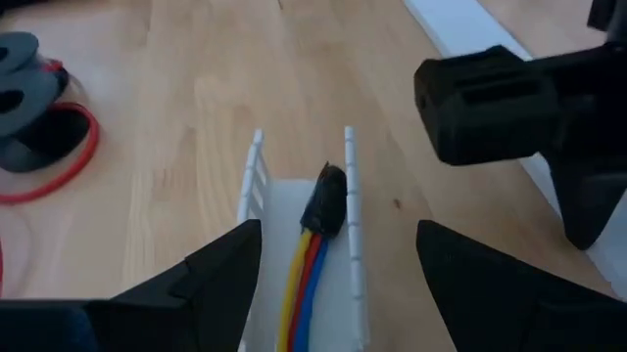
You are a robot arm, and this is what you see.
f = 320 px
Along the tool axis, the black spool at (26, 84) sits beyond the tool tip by 5 inches.
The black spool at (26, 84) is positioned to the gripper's left.
